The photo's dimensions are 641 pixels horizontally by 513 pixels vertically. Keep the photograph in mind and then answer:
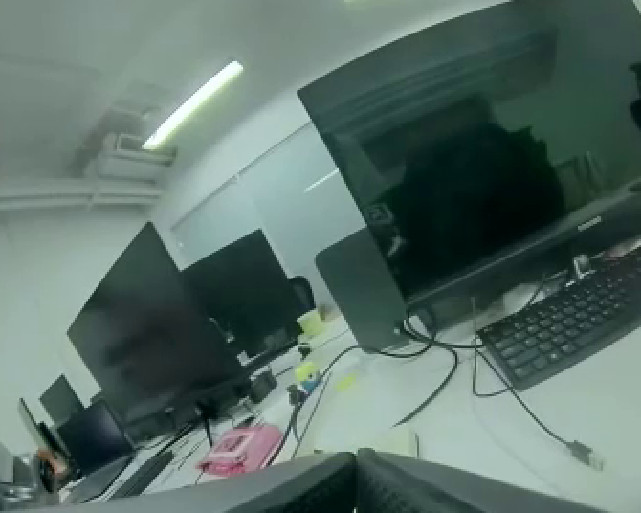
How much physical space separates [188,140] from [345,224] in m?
2.402

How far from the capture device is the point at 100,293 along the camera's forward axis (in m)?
0.654

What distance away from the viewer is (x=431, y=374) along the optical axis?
0.405 m

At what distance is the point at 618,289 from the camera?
270 mm

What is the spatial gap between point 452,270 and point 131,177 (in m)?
4.203

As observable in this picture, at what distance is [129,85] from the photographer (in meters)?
2.761

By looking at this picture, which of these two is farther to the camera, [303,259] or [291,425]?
[303,259]

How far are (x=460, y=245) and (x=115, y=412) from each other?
3.696 feet

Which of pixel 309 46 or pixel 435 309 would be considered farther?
pixel 309 46

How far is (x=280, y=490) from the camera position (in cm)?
6.4

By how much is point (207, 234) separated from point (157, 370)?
131.32 inches

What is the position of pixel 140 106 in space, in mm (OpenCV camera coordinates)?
(-2133, -1833, 3121)

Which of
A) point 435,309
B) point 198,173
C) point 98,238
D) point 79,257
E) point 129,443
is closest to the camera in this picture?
point 435,309

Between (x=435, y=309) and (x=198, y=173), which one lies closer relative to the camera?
(x=435, y=309)

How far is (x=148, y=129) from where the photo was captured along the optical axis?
3.421 meters

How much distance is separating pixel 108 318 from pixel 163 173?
151.03 inches

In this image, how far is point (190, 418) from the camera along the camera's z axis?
29.89 inches

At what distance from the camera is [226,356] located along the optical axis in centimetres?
54.5

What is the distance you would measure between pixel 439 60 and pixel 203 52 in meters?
3.682

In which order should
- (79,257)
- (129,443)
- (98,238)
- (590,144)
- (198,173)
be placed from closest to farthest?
1. (590,144)
2. (129,443)
3. (79,257)
4. (98,238)
5. (198,173)

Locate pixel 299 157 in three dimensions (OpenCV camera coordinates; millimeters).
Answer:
(-246, -1125, 3317)

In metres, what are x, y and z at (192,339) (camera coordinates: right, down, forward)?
(-0.267, 0.164, 0.562)

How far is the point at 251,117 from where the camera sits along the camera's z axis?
344.0 cm
